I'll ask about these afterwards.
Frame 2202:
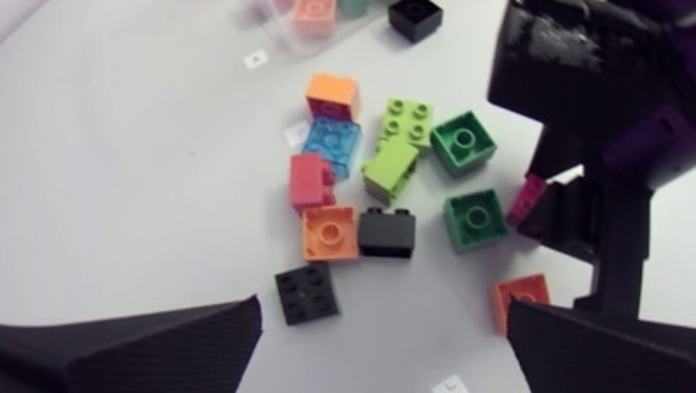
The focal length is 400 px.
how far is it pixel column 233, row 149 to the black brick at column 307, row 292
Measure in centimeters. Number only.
12.4
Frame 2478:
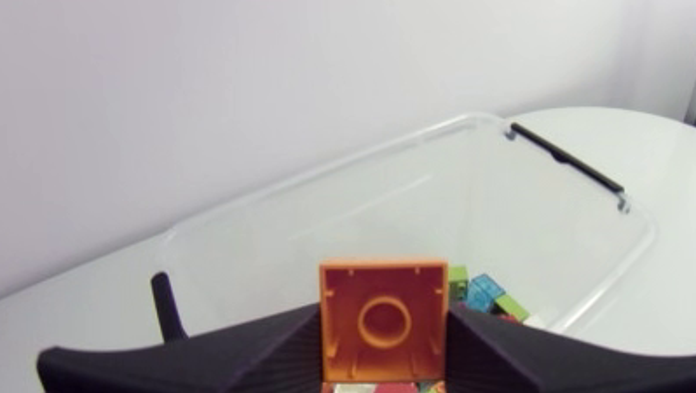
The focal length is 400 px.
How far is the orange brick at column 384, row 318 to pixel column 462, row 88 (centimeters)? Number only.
58.4
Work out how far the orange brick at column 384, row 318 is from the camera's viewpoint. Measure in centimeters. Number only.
9.3
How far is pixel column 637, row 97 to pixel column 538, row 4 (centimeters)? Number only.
54.5
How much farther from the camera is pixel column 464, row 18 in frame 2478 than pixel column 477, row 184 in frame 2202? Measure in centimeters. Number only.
28.1
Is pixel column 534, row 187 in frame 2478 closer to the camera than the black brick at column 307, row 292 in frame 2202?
No
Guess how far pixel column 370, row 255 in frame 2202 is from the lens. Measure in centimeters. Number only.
24.1
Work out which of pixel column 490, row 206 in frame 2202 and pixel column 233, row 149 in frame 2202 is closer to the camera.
pixel column 490, row 206 in frame 2202
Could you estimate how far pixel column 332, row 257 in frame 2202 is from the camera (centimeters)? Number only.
22.5
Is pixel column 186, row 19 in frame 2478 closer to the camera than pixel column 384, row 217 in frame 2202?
No
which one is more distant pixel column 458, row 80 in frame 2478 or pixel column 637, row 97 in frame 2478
pixel column 637, row 97 in frame 2478
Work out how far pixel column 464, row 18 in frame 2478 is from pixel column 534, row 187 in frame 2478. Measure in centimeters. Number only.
36.2
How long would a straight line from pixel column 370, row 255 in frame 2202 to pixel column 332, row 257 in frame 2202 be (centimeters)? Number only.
2.8
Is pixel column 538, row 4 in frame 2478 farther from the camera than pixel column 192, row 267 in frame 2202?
Yes
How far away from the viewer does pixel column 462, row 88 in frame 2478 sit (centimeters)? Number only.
60.9
